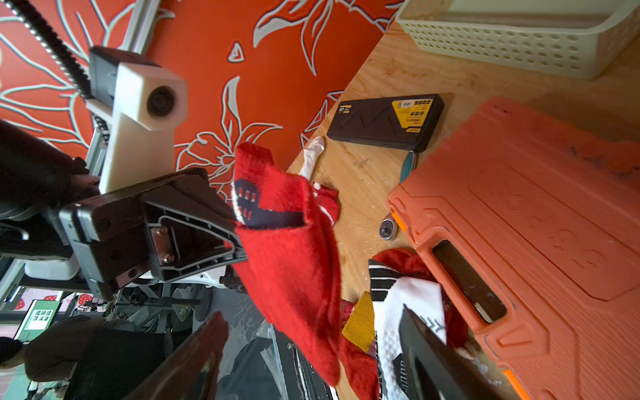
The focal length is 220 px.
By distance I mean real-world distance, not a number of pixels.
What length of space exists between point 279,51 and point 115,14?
0.313 m

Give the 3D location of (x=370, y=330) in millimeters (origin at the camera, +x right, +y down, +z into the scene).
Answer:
(84, 186, 329)

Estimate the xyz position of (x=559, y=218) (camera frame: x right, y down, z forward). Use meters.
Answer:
(0.220, 0.020, 0.199)

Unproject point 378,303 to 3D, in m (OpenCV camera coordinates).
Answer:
(0.087, 0.134, 0.295)

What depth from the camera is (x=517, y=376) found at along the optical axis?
188 mm

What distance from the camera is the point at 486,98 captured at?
331 mm

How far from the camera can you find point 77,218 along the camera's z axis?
0.440ft

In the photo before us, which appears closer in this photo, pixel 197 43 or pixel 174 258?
pixel 174 258

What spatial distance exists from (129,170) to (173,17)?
461mm

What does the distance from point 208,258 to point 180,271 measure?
25 millimetres

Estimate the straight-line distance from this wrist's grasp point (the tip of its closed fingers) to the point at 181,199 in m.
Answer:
0.118

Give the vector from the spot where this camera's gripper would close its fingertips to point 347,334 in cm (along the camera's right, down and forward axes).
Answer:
(5.2, 14.7, 24.4)

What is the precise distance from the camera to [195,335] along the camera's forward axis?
78 millimetres

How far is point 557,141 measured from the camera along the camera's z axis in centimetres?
21.6

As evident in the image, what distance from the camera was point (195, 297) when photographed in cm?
85.1

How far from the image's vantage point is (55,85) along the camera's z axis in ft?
1.455

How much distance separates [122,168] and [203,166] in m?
0.534

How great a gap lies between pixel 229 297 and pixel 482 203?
0.706m

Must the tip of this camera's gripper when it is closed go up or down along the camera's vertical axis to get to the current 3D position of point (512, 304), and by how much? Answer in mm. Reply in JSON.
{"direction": "down", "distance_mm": 42}

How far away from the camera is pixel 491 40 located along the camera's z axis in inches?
11.65

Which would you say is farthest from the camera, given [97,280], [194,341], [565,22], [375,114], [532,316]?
[375,114]

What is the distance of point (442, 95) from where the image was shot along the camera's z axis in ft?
1.260

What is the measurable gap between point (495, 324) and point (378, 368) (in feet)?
0.533

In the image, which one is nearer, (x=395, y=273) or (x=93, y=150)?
(x=395, y=273)

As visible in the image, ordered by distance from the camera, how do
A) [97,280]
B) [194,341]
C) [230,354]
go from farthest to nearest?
[230,354] → [97,280] → [194,341]

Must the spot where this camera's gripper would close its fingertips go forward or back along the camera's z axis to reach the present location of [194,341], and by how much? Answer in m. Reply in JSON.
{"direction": "back", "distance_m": 0.020}

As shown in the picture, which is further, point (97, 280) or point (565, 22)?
point (565, 22)
